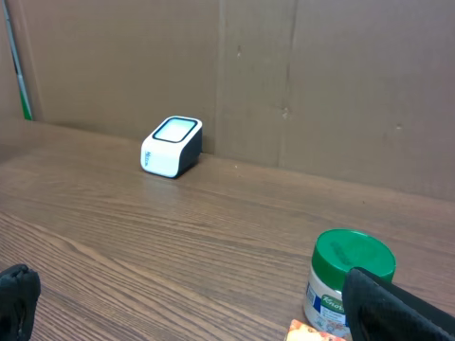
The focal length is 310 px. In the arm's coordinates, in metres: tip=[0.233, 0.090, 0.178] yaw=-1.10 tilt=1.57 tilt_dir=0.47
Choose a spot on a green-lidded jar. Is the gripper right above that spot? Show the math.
Green-lidded jar: at (354, 250)
Going straight down, the gripper lands: below the image
Error right in the image ~ 0.140 m
Error up in the image ~ 0.147 m
Image right, in the arm's axes = (cos(yaw), sin(yaw)) = (cos(-1.10), sin(-1.10)) = (0.454, -0.891)
Image up, in the arm's axes = (-sin(yaw), cos(yaw)) = (0.891, 0.454)
Move = error right * image right + error up * image up = 0.140 * (0.454, -0.891) + 0.147 * (0.891, 0.454) = (0.195, -0.058) m
Goal = tip + move = (0.233, 0.090) + (0.195, -0.058) = (0.428, 0.032) m
Distance to move = sqrt(0.195**2 + (-0.058)**2) = 0.203 m
Lined up (within 0.02 m)? 0.203 >= 0.02, so no
